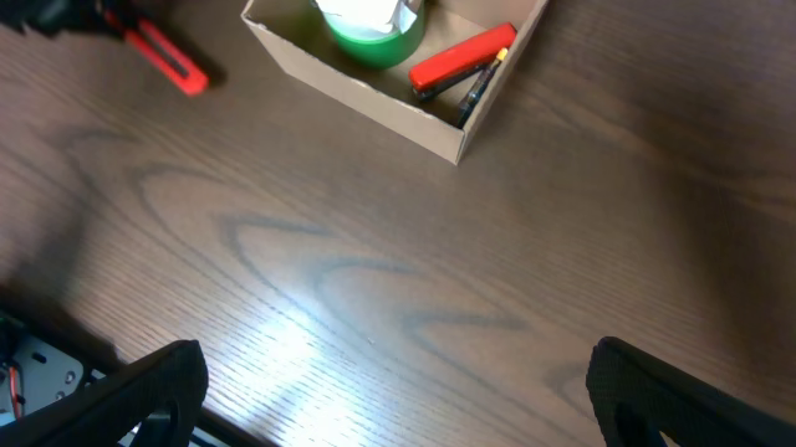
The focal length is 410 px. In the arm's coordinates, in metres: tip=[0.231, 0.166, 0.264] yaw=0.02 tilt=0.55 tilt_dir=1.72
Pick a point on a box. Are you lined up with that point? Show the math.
Box: pixel (286, 24)
Where the gripper would land: (419, 294)
Error right in the image ~ -0.112 m
Error up in the image ~ 0.232 m
Image right, in the arm's axes = (cos(yaw), sin(yaw)) = (cos(0.02), sin(0.02)) = (1.000, 0.020)
Image up, in the arm's axes = (-sin(yaw), cos(yaw)) = (-0.020, 1.000)
Move = error right * image right + error up * image up = -0.112 * (1.000, 0.020) + 0.232 * (-0.020, 1.000) = (-0.117, 0.230) m
Goal = tip + move = (0.231, 0.166) + (-0.117, 0.230) = (0.114, 0.396) m
Length of the move = sqrt((-0.117)**2 + 0.230**2) = 0.258 m
Lined up (within 0.02 m)? 0.258 >= 0.02, so no
